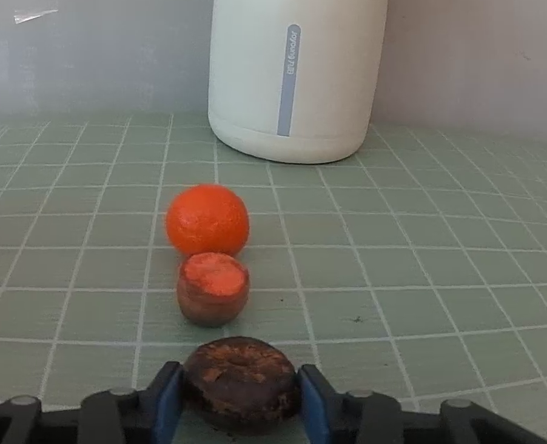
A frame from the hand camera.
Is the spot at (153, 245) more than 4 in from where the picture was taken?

Yes

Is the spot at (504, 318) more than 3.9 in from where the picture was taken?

Yes

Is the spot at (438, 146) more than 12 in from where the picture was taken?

Yes

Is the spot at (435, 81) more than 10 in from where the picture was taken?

Yes

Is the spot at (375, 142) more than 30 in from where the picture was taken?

No

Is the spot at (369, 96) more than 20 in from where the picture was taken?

No

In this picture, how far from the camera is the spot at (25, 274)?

7.8 in

